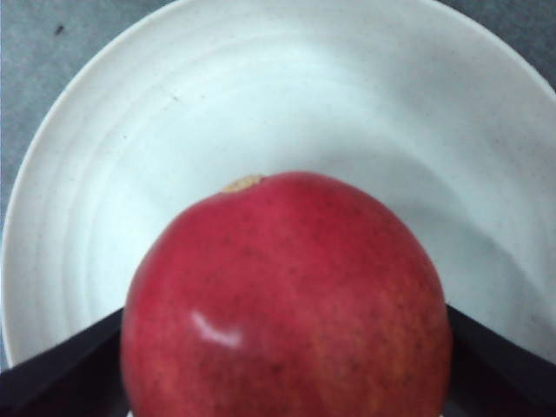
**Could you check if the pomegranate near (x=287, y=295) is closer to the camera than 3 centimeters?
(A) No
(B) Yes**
A

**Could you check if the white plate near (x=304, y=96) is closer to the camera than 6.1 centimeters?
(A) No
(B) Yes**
A

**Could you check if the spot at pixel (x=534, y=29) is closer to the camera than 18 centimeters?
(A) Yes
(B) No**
A

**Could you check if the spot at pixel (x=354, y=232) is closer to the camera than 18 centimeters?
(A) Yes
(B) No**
A

